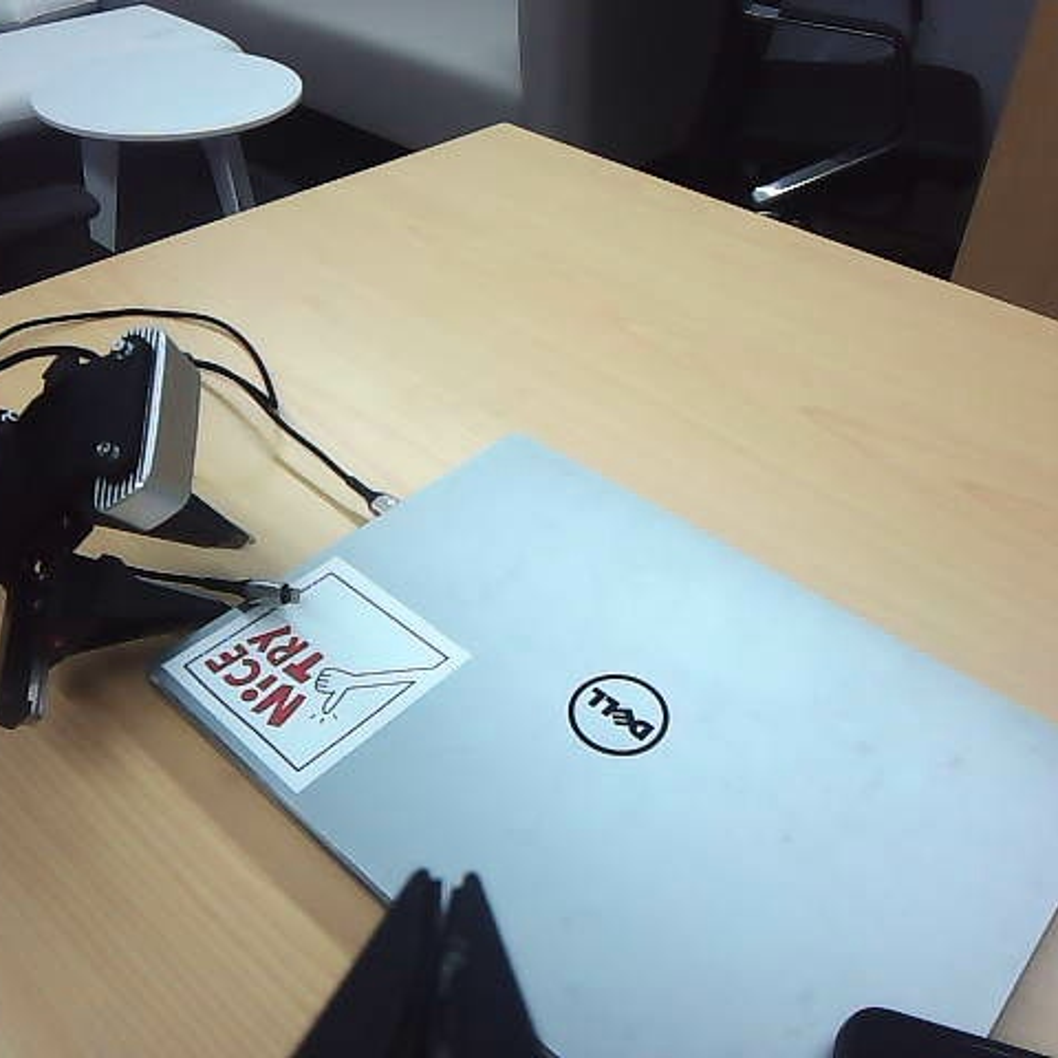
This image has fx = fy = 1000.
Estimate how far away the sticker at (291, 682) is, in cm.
42.2
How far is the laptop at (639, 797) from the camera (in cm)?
37.5
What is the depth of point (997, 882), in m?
0.350
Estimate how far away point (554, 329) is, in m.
0.669
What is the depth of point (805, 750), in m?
0.391
